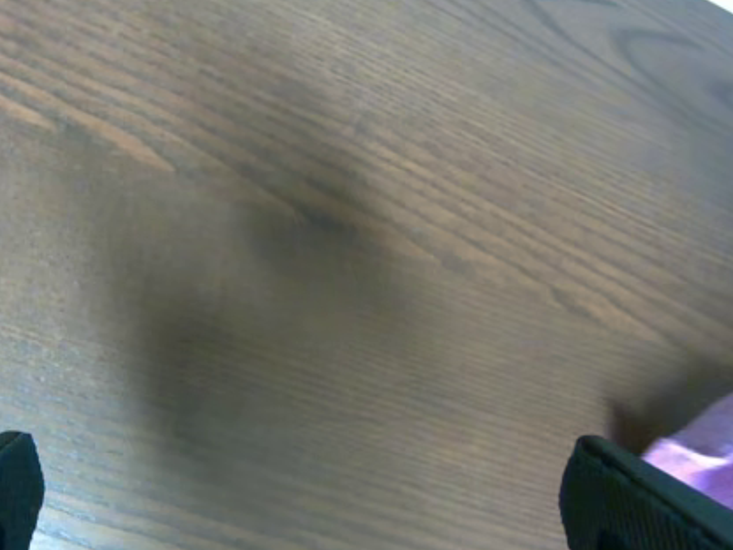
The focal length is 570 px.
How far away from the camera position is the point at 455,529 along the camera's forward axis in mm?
301

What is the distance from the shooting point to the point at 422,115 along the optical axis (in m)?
0.370

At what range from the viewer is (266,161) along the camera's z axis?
31.3 centimetres

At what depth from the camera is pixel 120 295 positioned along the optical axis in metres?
0.260

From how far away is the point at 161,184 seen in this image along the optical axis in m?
0.283

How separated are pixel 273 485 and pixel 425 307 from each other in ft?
0.419

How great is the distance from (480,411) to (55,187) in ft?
0.824

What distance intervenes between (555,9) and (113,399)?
0.426 metres

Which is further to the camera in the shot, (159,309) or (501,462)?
(501,462)

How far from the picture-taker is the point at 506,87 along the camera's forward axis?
410mm

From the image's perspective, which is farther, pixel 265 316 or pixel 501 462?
pixel 501 462

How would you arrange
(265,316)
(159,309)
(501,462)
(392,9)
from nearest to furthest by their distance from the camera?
(159,309)
(265,316)
(501,462)
(392,9)

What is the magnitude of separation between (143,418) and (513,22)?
375 mm

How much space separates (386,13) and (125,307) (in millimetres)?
260

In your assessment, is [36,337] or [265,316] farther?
[265,316]

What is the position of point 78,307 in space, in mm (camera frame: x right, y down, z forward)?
(-133, 15, 250)

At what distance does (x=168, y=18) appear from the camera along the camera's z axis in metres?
0.312

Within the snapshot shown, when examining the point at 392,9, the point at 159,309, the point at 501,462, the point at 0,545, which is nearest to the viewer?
the point at 0,545

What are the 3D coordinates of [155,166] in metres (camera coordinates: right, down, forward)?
(-0.109, -0.056, 0.284)

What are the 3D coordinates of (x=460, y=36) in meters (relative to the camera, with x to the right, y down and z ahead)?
(0.065, -0.167, 0.406)

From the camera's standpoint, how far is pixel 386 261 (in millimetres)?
328

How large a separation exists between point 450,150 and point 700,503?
315 mm

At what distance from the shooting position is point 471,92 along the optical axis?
39.4cm
